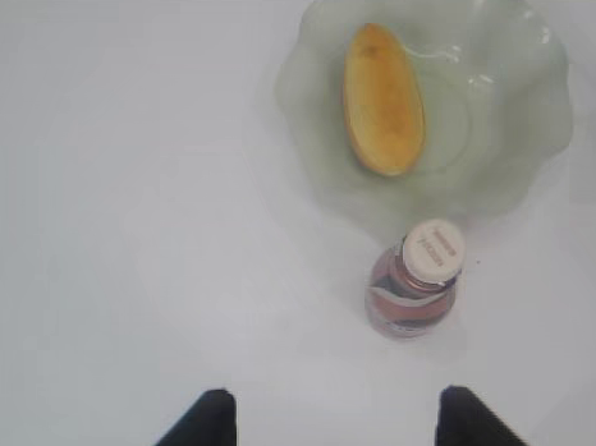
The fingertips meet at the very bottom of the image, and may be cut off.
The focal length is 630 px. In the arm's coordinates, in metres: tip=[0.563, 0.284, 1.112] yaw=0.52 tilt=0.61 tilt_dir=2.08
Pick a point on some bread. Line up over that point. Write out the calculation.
Bread: pixel (381, 96)
Where the gripper would land: (323, 427)
Gap right in the image ≈ 0.038 m
Gap up in the image ≈ 0.232 m
Image right, in the arm's axes = (cos(yaw), sin(yaw)) = (cos(0.52), sin(0.52)) = (0.868, 0.497)
Image up, in the arm's axes = (-sin(yaw), cos(yaw)) = (-0.497, 0.868)
Move = gap right * image right + gap up * image up = 0.038 * (0.868, 0.497) + 0.232 * (-0.497, 0.868) = (-0.082, 0.220) m
Goal = tip + move = (0.563, 0.284) + (-0.082, 0.220) = (0.481, 0.504) m
Length of the move = sqrt((-0.082)^2 + 0.220^2) = 0.235 m
Lined up before moving (within 0.02 m)? 0.235 >= 0.02, so no
